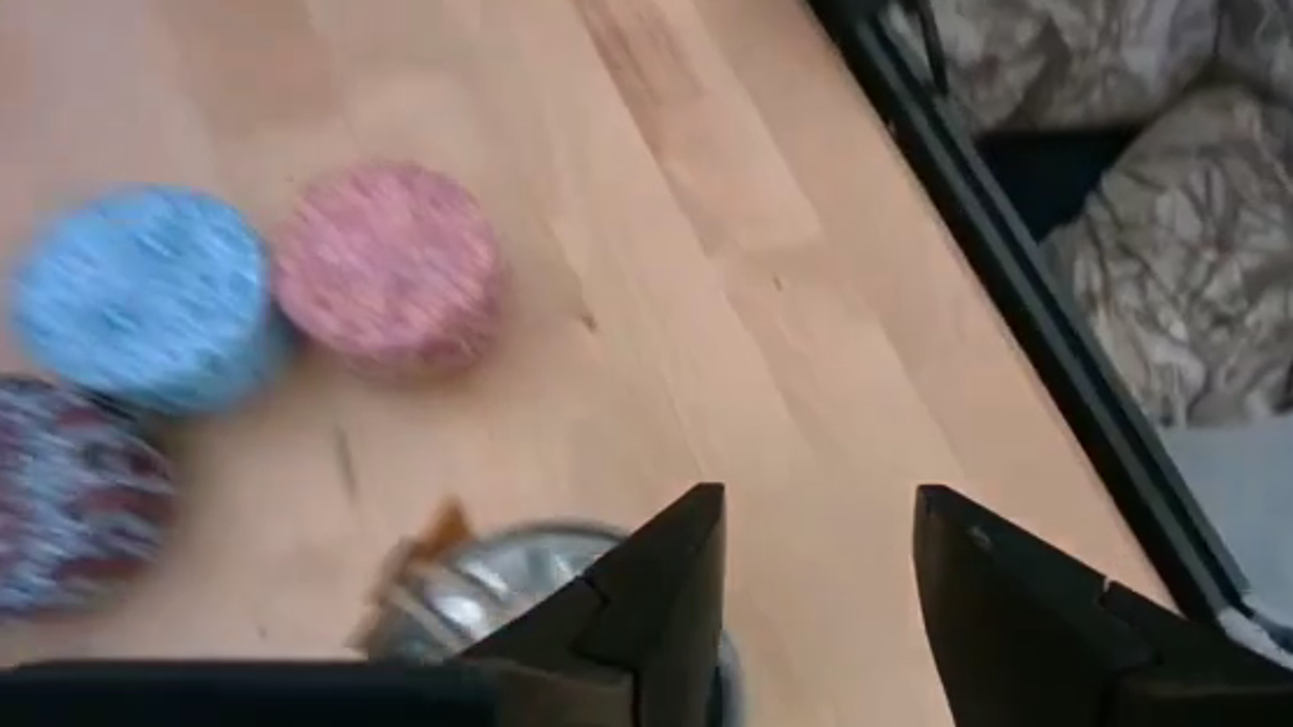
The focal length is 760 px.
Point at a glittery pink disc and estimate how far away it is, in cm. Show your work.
Location: (385, 248)
Edge pixels: (276, 270), (497, 270)
Size in pixels = 497 - 276 = 221 px
Physical size ≈ 6.0 cm
Depth = focal length * physical size / size in pixels = 760 * 6.0 / 221 = 20.6 cm
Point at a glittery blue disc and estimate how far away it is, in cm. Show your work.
Location: (147, 318)
Edge pixels: (152, 187), (152, 408)
Size in pixels = 408 - 187 = 221 px
Physical size ≈ 6.2 cm
Depth = focal length * physical size / size in pixels = 760 * 6.2 / 221 = 21.3 cm
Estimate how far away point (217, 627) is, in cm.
21.3
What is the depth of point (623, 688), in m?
0.055
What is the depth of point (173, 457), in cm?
22.4
